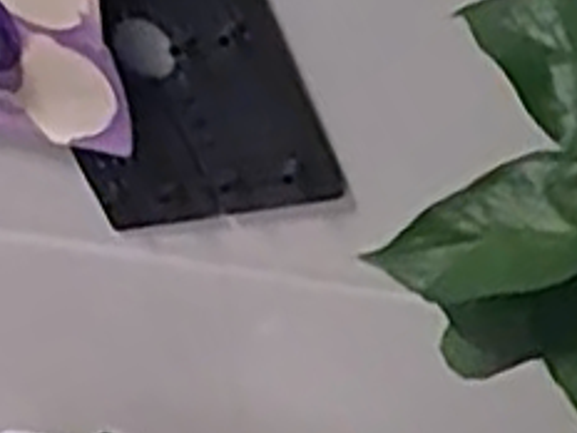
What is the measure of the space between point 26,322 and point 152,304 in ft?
0.407

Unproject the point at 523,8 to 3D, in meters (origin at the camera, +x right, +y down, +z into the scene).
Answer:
(0.084, -0.074, 0.525)

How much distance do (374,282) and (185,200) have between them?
145 mm

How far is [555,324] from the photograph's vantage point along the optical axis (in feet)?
1.643

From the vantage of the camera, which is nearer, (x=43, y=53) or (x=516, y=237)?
(x=516, y=237)

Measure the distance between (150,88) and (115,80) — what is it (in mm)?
24

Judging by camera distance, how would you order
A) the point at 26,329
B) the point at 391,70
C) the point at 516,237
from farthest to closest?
the point at 26,329
the point at 391,70
the point at 516,237

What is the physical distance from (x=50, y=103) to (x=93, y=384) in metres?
0.304

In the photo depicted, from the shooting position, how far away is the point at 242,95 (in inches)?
36.79

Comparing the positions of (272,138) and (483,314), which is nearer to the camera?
(483,314)

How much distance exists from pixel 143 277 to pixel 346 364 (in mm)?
166

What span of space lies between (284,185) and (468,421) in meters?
0.241

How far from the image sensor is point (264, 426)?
3.814 ft

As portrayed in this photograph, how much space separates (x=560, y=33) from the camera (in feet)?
1.695

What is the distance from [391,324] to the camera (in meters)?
1.045

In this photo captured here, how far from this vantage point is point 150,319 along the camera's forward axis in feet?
3.676

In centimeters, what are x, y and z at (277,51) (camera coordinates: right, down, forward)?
(-0.7, -10.2, 90.3)

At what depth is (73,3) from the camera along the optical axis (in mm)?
906

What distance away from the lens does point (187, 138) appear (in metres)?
0.964

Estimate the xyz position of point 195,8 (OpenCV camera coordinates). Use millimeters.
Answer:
(-57, -128, 896)

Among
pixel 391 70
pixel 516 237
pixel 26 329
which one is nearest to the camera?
pixel 516 237

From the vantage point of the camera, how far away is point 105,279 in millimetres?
1104
